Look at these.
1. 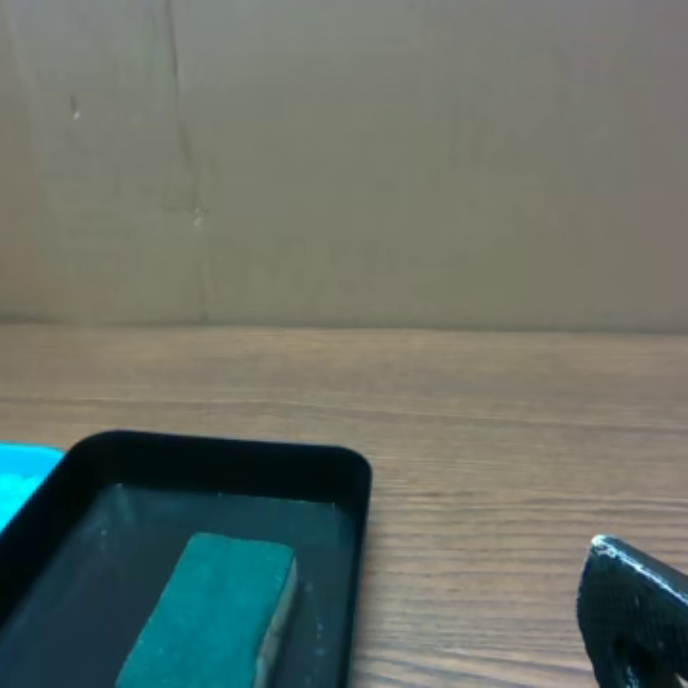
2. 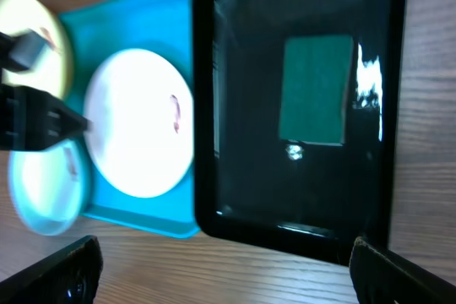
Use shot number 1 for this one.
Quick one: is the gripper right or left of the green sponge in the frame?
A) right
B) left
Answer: A
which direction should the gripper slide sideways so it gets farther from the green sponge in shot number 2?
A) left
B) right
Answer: A
